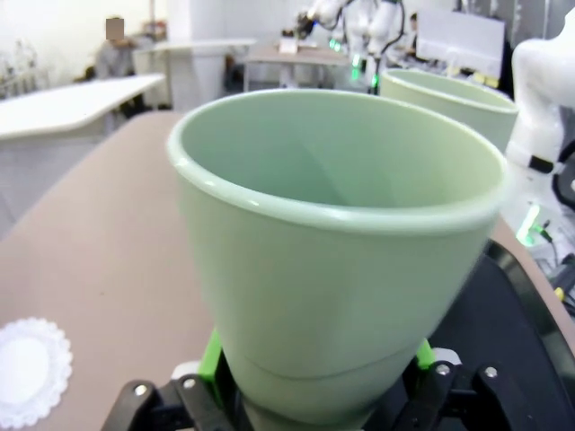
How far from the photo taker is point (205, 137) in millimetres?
88

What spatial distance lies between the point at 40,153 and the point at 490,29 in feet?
7.55

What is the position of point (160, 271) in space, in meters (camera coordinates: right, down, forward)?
(-0.106, 0.042, 0.259)

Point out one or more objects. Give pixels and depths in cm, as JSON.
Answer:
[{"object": "coaster", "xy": [27, 370], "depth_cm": 16.1}]

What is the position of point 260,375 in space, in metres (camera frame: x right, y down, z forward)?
(-0.008, 0.044, 0.086)

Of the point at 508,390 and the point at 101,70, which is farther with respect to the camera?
the point at 101,70

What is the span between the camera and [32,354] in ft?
0.57

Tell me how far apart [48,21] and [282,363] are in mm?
5756

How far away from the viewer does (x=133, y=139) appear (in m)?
0.51

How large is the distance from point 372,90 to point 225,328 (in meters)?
1.87

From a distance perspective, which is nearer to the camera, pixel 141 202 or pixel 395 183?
pixel 395 183

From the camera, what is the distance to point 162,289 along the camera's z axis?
0.24 metres

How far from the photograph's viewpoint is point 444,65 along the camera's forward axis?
175.2 centimetres

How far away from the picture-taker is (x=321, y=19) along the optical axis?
166.1 centimetres

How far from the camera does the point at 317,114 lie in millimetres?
108

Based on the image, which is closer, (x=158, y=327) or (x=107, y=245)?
(x=158, y=327)

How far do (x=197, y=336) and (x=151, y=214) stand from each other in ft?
0.55

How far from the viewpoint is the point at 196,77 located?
328.0 cm
